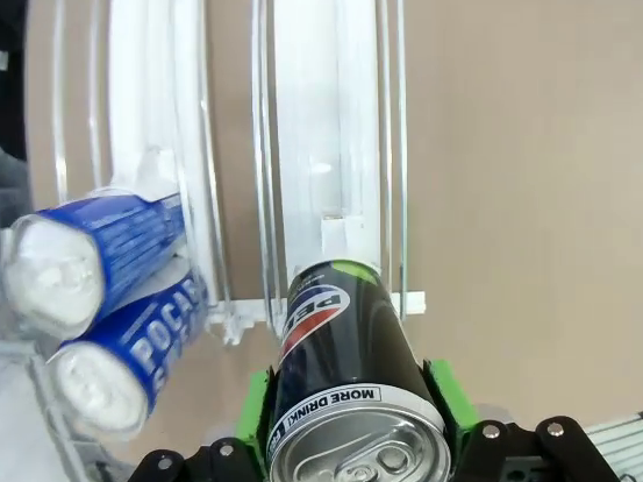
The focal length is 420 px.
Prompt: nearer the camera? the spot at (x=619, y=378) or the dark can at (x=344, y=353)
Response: the dark can at (x=344, y=353)

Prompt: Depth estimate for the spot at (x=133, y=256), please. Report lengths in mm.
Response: approx. 177 millimeters

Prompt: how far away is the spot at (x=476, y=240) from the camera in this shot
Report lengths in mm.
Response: approx. 291 millimeters

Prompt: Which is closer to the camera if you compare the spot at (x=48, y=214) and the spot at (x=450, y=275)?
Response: the spot at (x=48, y=214)

